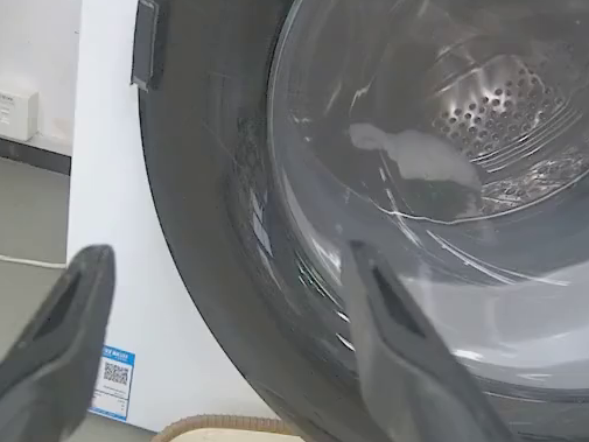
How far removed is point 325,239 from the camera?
19.17 inches

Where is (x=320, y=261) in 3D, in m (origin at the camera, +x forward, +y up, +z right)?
(0.483, -0.035, 0.020)

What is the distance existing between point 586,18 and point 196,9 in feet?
0.891

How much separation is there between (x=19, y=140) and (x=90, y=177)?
735 mm

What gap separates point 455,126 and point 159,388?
0.398 meters

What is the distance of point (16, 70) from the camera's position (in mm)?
1051

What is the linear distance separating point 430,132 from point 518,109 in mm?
66

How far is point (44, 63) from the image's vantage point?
1036mm

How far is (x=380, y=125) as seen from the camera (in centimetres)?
47.7

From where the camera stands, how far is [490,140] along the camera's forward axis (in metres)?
0.472

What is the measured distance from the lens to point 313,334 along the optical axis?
0.490m

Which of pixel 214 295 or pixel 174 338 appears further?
pixel 174 338

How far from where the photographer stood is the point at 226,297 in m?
0.488

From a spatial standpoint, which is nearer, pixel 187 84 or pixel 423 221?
pixel 187 84

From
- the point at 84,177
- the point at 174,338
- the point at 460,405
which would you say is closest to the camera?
the point at 460,405

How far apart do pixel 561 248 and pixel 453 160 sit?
0.369ft

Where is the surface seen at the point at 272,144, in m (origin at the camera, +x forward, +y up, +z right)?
(0.459, 0.061, -0.019)

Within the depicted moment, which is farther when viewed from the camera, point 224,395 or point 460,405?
point 224,395

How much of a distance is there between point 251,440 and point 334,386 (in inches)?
4.50

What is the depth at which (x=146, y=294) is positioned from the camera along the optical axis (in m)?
0.545

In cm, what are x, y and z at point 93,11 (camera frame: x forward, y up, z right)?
(41.7, 15.8, -15.1)

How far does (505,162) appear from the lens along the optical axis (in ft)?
1.568

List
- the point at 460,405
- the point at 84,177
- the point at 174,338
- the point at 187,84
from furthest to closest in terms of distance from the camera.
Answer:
the point at 174,338, the point at 84,177, the point at 187,84, the point at 460,405
